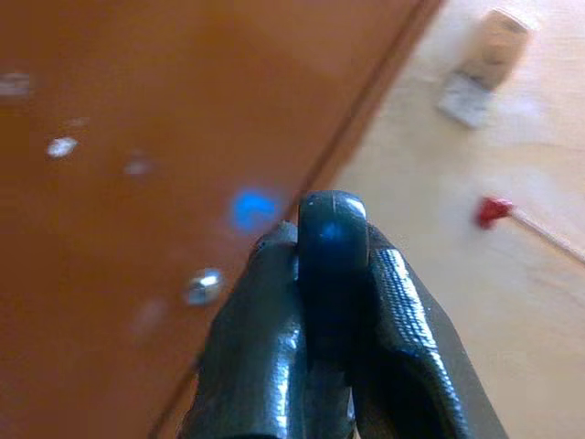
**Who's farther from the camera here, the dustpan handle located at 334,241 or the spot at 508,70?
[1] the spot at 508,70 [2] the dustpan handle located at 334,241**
[1] the spot at 508,70

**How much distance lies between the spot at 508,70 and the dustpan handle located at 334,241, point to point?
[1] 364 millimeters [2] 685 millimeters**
[2] 685 millimeters

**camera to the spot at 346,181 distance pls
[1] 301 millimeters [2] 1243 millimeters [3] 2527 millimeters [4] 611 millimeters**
[4] 611 millimeters

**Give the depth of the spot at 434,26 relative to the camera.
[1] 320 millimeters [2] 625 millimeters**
[2] 625 millimeters

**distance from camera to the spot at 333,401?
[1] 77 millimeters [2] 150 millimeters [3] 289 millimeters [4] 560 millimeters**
[1] 77 millimeters

